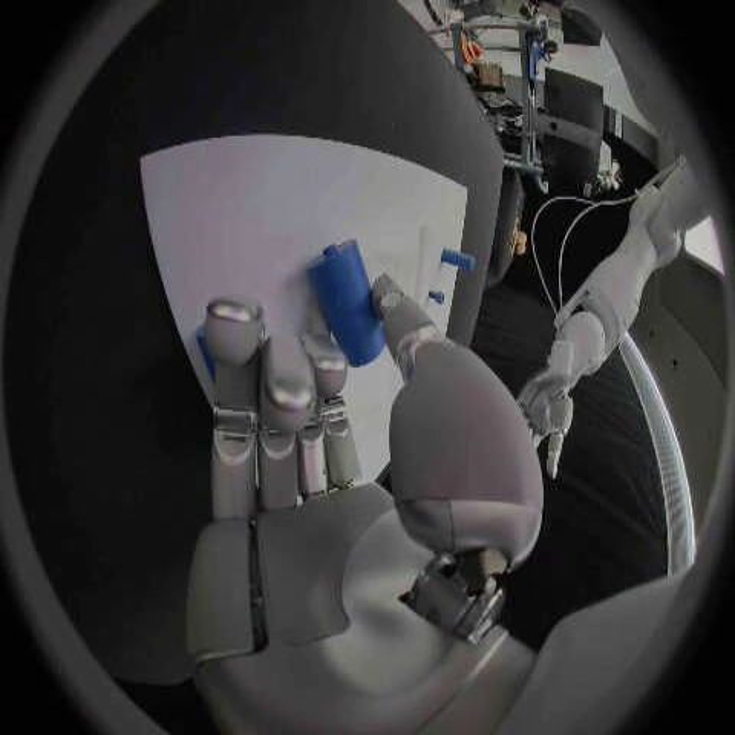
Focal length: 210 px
1. Note to self: check how much farther the point at x=472, y=274 is from the camera than the point at x=366, y=245. Answer in millimetres.
289
2. Give the depth of the blue tube near x=348, y=302 relative to the camera. Answer in millimetres.
125
3. Now find how far the point at x=460, y=192 is from the point at x=409, y=152. Answer in millimetres.
155
4. What's the distance from my viewpoint to the point at x=460, y=192 (millimetres)?
257
5. From this vantage point, how far off is the point at x=409, y=152 (millimetres)?
157
6. how far away is the point at x=329, y=224 from the camera in this shot
Answer in millimetres.
126
7. What is the direct line distance between the point at x=366, y=245 and the blue tube near x=348, y=302 (millimetres)?
58
8. How much distance separates the camera from the point at x=264, y=173 (millimetres)?
84
